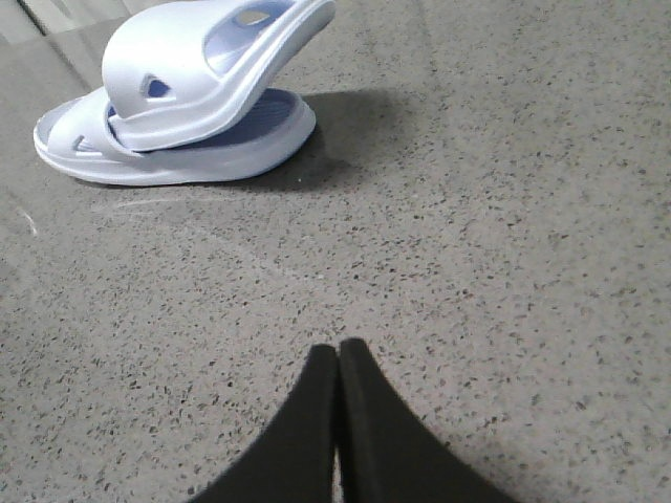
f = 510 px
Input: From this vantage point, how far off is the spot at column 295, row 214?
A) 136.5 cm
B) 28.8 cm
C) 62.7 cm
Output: B)
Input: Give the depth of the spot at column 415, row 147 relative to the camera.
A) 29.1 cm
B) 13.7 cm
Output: A)
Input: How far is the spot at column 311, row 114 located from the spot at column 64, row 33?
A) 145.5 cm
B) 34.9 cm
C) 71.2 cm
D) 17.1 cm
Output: C)
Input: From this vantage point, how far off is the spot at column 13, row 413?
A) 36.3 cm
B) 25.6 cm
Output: B)
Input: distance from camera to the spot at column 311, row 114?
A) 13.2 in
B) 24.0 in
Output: A)
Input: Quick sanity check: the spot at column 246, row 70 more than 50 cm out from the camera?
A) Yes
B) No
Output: B)
